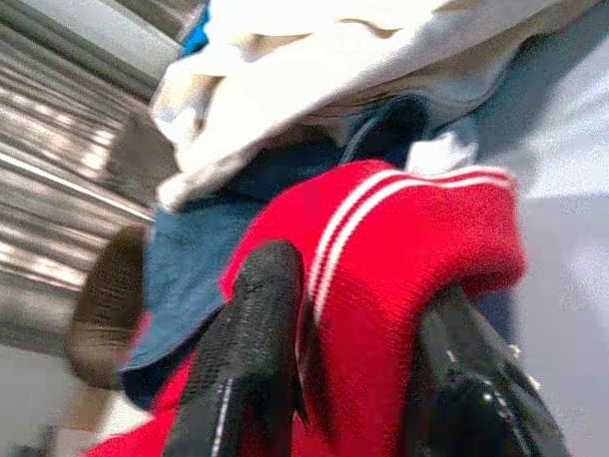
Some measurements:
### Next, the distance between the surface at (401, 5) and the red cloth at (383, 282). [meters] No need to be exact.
Roughly 0.16 meters

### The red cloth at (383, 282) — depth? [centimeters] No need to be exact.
Roughly 7 centimeters

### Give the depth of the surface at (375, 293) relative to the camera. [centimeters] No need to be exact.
Roughly 7 centimeters

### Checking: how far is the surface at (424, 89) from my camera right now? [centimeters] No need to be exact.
Roughly 20 centimeters

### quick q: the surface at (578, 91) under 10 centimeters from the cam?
Nope

